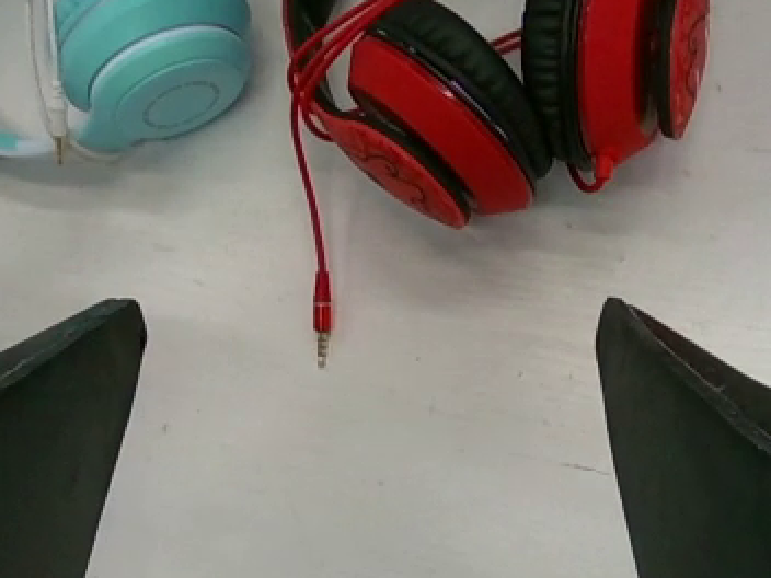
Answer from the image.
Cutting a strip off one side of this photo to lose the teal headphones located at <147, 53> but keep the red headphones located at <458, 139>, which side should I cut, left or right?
left
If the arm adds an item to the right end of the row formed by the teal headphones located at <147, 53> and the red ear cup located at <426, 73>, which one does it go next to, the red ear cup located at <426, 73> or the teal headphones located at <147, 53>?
the red ear cup
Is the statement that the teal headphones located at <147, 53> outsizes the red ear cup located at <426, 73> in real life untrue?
no
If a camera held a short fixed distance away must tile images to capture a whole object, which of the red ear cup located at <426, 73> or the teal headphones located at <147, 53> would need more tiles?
the teal headphones
